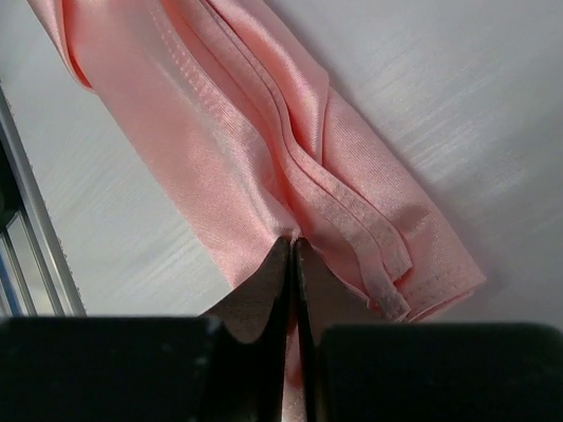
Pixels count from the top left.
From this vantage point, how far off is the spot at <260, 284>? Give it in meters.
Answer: about 0.101 meters
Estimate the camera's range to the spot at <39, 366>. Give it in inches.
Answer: about 1.3 inches
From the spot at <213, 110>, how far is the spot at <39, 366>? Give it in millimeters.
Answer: about 137 millimeters
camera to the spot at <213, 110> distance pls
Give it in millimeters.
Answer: about 159 millimeters
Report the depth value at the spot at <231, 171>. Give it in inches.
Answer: about 6.4 inches
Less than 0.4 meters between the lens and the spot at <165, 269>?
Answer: yes
